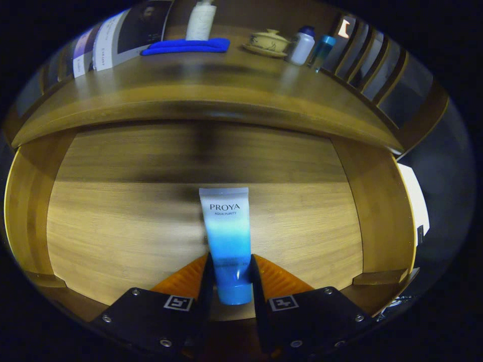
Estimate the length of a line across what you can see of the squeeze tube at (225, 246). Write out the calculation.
Actual size ≈ 3.4 cm
Opposite edges: (208, 247), (250, 245)
Apparent size = √((250 - 208)² + (247 - 245)²) = 42 px
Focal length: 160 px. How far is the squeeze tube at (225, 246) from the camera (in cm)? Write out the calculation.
Distance from the camera = focal length · actual size / apparent size = 160 · 3.4 / 42 = 13.0 cm
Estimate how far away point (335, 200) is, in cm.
21.5
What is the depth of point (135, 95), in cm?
8.5
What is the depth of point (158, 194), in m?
0.175
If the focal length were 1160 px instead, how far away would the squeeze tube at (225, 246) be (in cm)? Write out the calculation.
Distance from the camera = focal length · actual size / apparent size = 1160 · 3.4 / 42 = 93.9 cm
